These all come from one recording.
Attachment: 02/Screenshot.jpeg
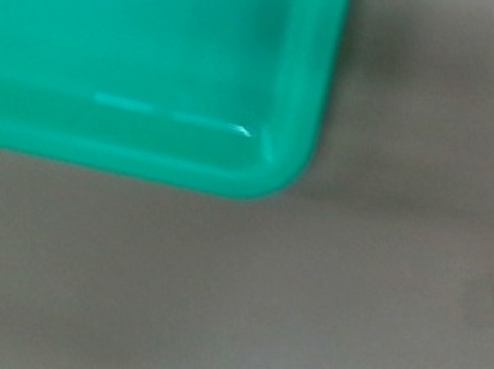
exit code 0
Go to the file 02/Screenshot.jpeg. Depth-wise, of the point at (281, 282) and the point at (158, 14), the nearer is the point at (158, 14).
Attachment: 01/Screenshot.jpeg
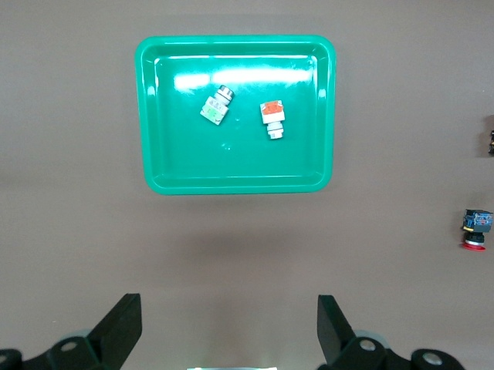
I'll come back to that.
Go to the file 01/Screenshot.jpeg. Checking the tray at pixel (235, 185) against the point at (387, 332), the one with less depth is the tray at pixel (235, 185).
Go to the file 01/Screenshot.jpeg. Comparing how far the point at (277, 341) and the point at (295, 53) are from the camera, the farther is the point at (277, 341).
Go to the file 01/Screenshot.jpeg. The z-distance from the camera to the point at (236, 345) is 634 mm.
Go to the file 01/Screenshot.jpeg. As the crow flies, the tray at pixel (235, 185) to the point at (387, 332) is 460 mm.
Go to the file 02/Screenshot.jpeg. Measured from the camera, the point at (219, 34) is 326 mm away.
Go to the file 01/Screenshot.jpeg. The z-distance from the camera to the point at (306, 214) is 577 mm.
